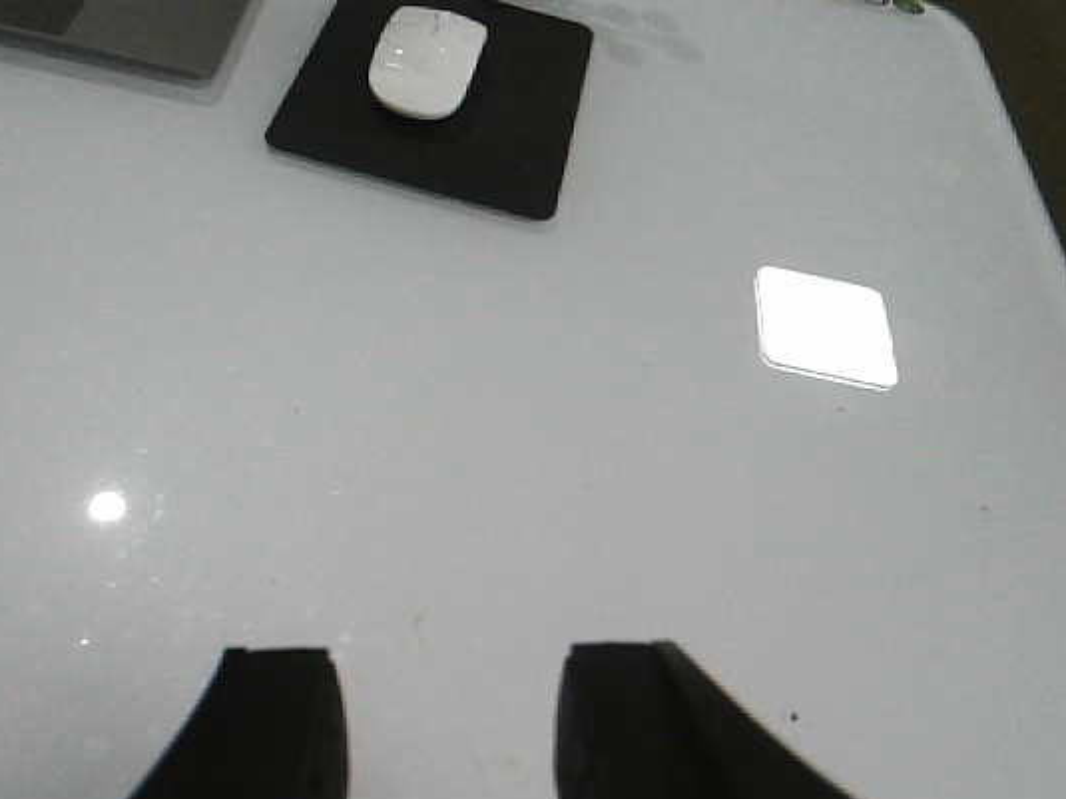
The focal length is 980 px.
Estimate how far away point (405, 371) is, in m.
0.458
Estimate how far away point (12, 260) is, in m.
0.461
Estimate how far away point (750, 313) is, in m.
0.520
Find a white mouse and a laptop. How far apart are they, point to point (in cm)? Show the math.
White mouse: at (427, 50), depth ≈ 57.4 cm
Laptop: at (180, 38), depth ≈ 56.7 cm
Difference across the image ≈ 14.2 cm
Depth difference = 57.4 − 56.7 = 0.7 cm
Total distance = √(difference across the image² + depth difference²) = √(14.2² + 0.7²) = 14.2 cm
